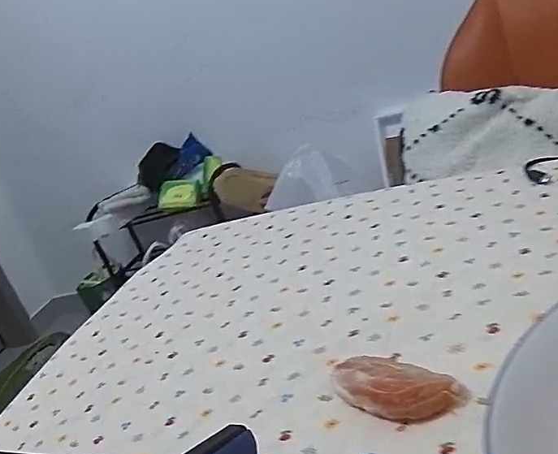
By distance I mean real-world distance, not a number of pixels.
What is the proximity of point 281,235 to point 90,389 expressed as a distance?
0.227 m

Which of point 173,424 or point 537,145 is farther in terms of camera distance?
point 537,145

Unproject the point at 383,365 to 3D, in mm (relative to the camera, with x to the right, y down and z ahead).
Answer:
(51, 68, 289)

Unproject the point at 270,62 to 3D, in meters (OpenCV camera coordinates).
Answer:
(-0.042, -0.524, 1.897)

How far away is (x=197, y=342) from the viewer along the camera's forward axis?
1.420 feet

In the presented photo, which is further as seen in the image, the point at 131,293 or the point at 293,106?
the point at 293,106

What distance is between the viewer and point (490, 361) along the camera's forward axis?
283mm

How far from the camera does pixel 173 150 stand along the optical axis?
82.16 inches

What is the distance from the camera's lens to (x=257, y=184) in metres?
1.910

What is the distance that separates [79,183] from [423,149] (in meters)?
1.891

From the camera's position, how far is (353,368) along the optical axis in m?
0.292

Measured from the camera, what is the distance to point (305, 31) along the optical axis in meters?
1.804

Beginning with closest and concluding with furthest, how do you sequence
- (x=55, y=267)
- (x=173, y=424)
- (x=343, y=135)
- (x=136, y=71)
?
(x=173, y=424)
(x=343, y=135)
(x=136, y=71)
(x=55, y=267)

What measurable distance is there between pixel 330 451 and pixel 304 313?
143 millimetres

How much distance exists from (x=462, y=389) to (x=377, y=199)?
304mm

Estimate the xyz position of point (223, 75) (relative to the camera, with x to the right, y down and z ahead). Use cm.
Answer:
(-19.8, -50.2, 198.3)

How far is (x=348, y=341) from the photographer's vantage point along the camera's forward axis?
13.97 inches

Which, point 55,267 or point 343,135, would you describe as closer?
point 343,135

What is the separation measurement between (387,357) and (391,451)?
0.074 metres

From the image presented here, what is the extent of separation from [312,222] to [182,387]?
23.2 cm

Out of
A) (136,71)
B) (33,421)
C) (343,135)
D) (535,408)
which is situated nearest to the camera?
(535,408)

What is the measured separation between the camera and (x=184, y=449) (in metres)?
0.321

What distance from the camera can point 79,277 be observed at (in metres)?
2.723
